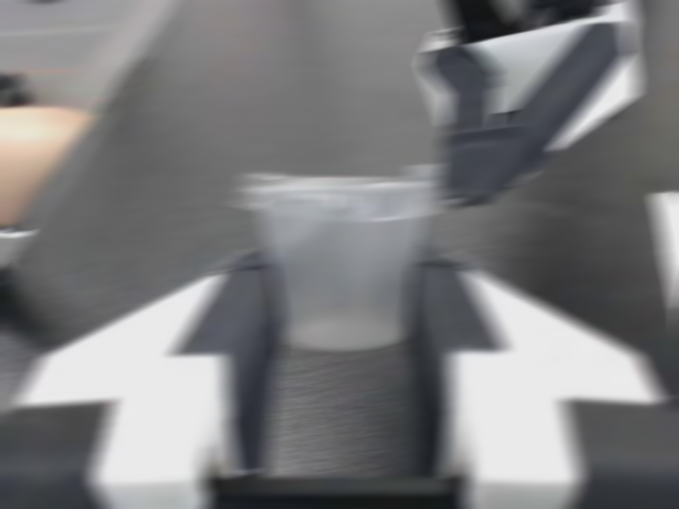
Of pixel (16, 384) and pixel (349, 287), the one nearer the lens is pixel (349, 287).
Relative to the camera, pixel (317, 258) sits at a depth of 106 millimeters.
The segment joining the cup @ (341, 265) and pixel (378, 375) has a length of 155 millimeters.
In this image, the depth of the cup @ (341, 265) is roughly 106 millimeters.
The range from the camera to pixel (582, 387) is 65 millimeters.
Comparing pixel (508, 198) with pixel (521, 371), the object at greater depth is pixel (508, 198).
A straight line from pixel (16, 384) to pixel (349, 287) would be 221 millimeters long.
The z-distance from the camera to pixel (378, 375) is 254 millimeters.
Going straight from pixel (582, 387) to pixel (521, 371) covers 6 millimeters.
